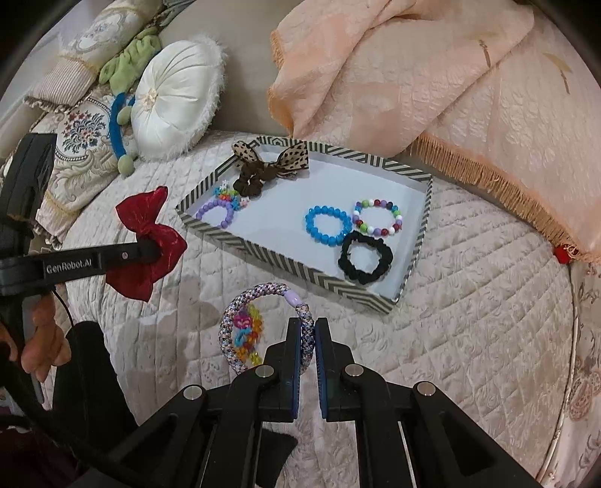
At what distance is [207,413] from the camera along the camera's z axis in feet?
0.20

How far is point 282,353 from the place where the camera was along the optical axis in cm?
9.2

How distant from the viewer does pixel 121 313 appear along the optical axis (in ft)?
0.83

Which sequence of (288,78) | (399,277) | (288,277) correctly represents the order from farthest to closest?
(288,78), (288,277), (399,277)

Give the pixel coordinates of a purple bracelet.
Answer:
(216,212)

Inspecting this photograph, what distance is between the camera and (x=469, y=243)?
0.860 feet

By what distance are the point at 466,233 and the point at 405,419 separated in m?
0.31

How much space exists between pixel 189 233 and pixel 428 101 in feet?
1.37

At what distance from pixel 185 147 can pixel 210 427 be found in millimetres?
597

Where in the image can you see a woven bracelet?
(263,297)

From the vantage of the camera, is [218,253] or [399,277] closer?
[399,277]

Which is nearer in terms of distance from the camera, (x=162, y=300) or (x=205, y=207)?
(x=162, y=300)

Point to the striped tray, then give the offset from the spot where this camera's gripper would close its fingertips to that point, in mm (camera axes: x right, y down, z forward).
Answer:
[286,263], offset (-18, -40, 115)

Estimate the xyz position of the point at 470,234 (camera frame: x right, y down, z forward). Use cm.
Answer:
(24.3, -4.7, 27.0)

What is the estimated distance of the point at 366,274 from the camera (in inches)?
9.48

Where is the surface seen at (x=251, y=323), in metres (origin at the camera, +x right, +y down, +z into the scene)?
(-0.052, 0.058, 0.228)

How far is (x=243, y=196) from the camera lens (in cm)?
33.9

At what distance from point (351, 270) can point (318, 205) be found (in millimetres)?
112

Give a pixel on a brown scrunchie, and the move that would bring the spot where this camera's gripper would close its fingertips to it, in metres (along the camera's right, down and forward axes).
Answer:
(250, 182), offset (-0.082, -0.167, 0.210)

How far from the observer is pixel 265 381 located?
7.3 cm

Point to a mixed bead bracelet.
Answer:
[378, 218]

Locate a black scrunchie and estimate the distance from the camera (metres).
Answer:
(366, 259), 0.264 metres

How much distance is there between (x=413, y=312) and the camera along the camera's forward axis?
22.5 cm
